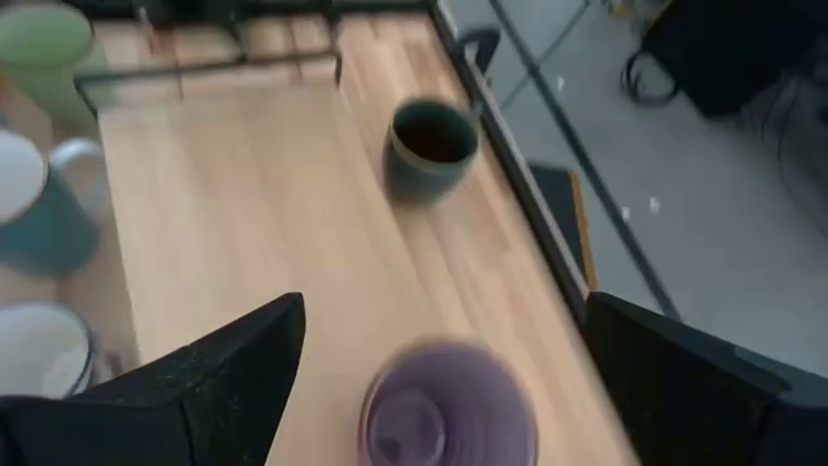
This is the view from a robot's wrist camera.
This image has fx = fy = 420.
- In a per-half count of items, which half's total, right or left, does the handle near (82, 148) not add to?
= right
- Suppose a robot must pull the handle, not push it, so it lines up with the image centre. Which side of the handle should the gripper hold, left or right?
= right
